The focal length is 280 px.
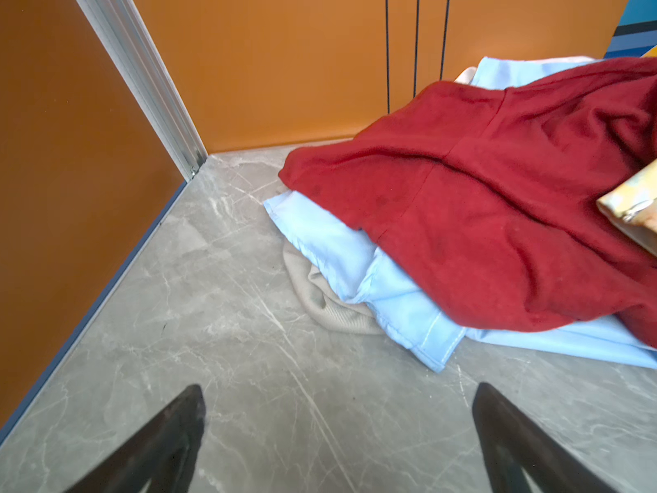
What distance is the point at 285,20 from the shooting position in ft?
1.172

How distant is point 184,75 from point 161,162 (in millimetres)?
127

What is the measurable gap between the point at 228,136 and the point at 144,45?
14.7cm

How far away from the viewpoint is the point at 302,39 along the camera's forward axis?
368mm

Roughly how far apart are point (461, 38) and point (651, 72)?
0.658ft

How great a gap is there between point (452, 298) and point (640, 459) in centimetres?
11.4

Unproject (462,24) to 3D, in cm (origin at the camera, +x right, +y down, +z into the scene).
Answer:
(17.0, -26.1, 33.5)

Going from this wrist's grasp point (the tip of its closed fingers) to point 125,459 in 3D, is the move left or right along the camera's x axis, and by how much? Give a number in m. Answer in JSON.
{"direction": "left", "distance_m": 0.050}

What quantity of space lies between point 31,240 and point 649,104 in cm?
55.9

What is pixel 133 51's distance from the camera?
0.378 metres

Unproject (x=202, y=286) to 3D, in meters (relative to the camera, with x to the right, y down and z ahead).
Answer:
(-0.119, 0.036, 0.270)

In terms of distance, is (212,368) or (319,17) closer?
(212,368)

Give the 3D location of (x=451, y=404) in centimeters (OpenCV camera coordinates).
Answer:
(7.6, 9.0, 16.7)

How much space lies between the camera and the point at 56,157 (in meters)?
0.303

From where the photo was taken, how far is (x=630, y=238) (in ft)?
0.598

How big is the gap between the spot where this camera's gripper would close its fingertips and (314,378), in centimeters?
10.6

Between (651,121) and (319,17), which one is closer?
(651,121)

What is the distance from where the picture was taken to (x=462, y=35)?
343 mm

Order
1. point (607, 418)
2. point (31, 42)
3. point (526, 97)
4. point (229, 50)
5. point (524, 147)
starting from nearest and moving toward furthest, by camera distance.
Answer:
1. point (607, 418)
2. point (524, 147)
3. point (526, 97)
4. point (31, 42)
5. point (229, 50)

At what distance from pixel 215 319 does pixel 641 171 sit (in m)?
0.338

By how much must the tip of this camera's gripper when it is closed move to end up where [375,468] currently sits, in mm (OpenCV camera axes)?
(23, 67, 60)

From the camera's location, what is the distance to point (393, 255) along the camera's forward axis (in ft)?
0.565

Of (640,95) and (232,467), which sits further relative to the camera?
(640,95)

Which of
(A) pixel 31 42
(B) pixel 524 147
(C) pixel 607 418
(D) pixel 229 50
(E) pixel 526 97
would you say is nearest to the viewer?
(C) pixel 607 418

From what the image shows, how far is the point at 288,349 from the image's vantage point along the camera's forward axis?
212 millimetres

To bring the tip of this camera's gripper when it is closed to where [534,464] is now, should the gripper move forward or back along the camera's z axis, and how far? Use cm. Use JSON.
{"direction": "back", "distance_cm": 2.9}

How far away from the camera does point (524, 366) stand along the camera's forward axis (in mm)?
172
